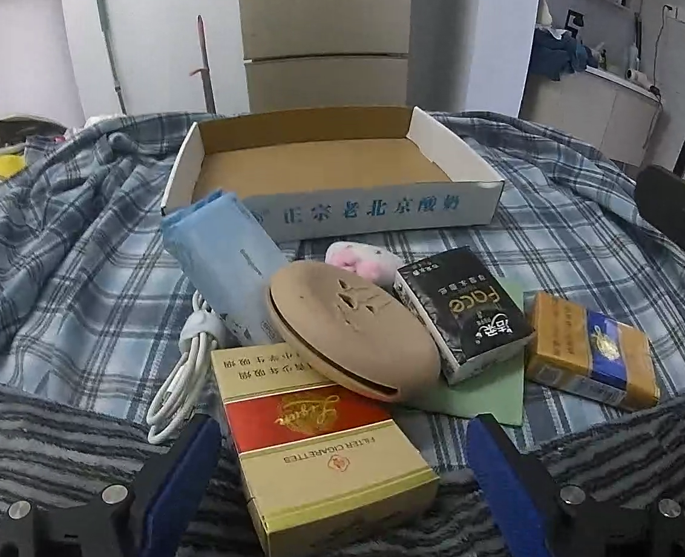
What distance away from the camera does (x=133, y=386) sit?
0.168 m

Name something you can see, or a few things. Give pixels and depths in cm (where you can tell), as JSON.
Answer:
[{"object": "tan round pouch", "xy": [350, 333], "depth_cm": 13.3}, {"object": "white cable", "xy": [187, 369]}, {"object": "open cardboard box", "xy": [325, 163], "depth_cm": 34.6}, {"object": "blue tissue pack", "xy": [222, 254], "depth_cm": 16.0}, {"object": "grey striped towel", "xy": [41, 466], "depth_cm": 8.9}, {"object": "red-gold carton", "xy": [319, 448], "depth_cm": 10.7}]

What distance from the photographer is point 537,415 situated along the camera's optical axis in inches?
6.25

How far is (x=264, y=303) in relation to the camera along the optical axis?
0.165m

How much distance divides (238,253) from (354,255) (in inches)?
2.62

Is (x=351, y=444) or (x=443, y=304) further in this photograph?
(x=443, y=304)

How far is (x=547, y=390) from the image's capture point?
0.169m

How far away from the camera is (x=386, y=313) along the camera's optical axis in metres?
0.158

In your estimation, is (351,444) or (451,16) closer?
(351,444)

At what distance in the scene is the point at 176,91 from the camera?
4.746 ft

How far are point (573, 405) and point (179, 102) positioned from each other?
1.826 metres

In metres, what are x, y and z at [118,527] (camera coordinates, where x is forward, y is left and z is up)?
(0.052, 0.046, -0.049)

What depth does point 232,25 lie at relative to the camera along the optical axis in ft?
4.214

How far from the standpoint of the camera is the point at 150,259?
0.247 metres

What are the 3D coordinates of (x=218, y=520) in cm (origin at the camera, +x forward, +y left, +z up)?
(9.3, 3.9, -7.4)

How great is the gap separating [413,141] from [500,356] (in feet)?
0.971

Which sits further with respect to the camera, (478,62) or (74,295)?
(478,62)

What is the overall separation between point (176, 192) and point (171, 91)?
5.252ft
